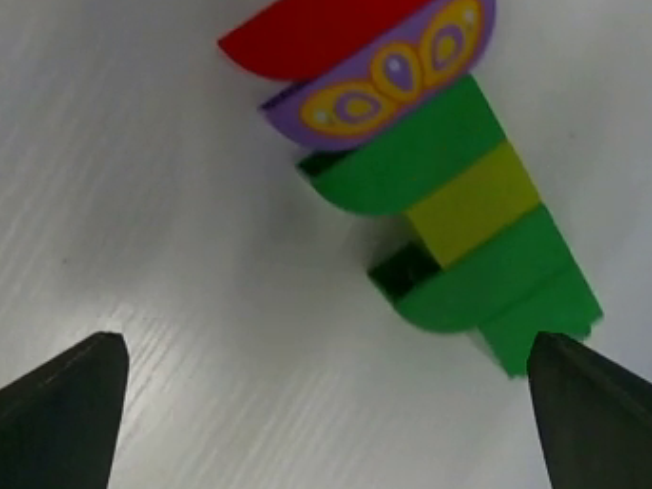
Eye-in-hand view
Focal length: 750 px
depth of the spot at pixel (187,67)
7.8 in

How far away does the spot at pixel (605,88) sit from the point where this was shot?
8.6 in

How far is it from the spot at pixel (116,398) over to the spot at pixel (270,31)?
3.4 in

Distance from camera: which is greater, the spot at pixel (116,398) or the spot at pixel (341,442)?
The spot at pixel (341,442)

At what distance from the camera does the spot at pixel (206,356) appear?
8.5 in

